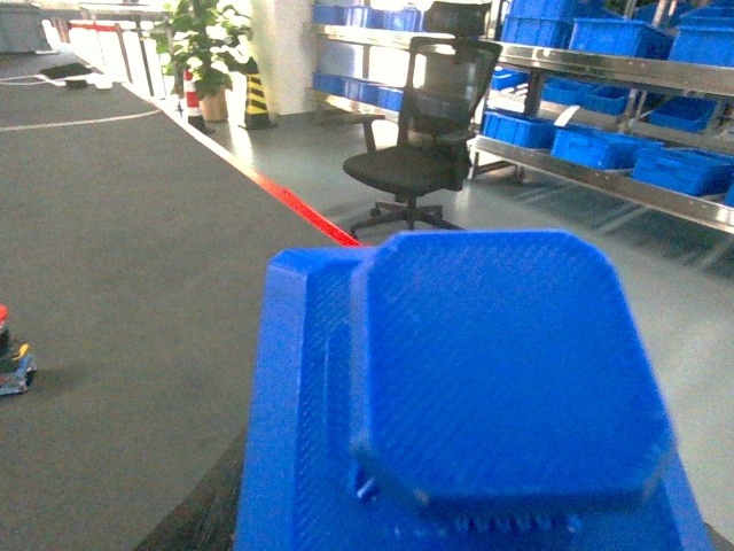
> What's the depth of the point at <265, 211> in this frame, in inches?
About 31.0 inches.
> the point at <630, 518> further than 6 inches from cam
nope
> farther from camera: the point at <502, 271> than the point at <85, 290>?
nope
> depth from camera for the point at <67, 317>
(in inches)
Roughly 20.0 inches from the viewpoint.
> If you stretched a string from the point at <85, 290> straight to the point at <502, 271>, how long would it be, in inches?
About 24.1 inches apart.
